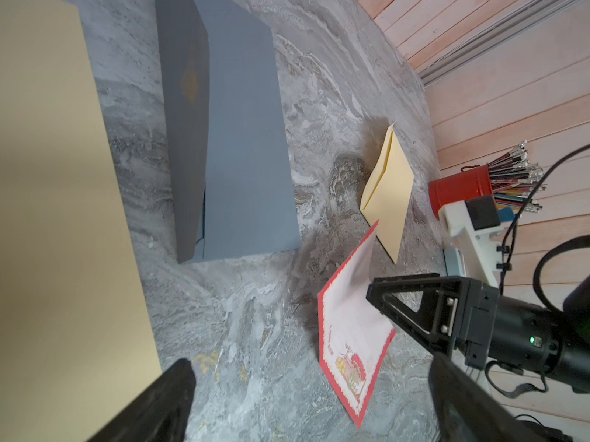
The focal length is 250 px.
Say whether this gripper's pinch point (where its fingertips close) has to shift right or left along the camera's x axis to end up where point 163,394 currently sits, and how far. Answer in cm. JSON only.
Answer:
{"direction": "left", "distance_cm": 4.6}

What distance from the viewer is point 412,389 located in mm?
336

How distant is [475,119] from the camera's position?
636 mm

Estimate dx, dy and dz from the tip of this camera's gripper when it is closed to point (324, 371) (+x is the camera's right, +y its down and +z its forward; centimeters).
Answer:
(2.1, 7.8, 13.1)

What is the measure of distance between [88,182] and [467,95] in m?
0.82

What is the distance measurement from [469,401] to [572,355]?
203 mm

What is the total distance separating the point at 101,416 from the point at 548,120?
85.0 centimetres

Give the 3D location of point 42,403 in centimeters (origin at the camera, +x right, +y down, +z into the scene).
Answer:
(-11.0, 7.5, 11.5)

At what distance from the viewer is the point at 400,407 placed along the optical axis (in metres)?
0.31

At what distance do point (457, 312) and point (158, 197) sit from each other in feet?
0.75

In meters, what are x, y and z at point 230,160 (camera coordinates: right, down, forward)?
(-0.051, -0.045, 0.205)

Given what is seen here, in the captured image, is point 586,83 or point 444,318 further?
point 586,83

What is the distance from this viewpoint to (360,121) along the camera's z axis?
1.226 feet

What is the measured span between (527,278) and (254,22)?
29.85 inches

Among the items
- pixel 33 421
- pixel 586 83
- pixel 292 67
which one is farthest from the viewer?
pixel 586 83

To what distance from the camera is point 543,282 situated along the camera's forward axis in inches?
21.57

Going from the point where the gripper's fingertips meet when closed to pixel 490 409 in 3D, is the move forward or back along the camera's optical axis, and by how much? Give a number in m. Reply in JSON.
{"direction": "back", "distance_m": 0.031}

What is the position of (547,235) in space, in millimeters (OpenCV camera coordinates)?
(595, 32, 543)

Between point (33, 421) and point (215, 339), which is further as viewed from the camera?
point (215, 339)

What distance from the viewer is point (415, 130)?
55.1 cm

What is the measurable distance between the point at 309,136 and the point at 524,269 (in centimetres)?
65.6

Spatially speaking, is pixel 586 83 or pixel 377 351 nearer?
pixel 377 351

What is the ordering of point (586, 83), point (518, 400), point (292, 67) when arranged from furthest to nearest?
1. point (518, 400)
2. point (586, 83)
3. point (292, 67)

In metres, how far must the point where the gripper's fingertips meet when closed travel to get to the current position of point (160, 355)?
0.10

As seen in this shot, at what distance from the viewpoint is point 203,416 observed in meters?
0.16

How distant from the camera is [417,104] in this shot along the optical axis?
1.963ft

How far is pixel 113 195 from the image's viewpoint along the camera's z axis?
0.486 feet
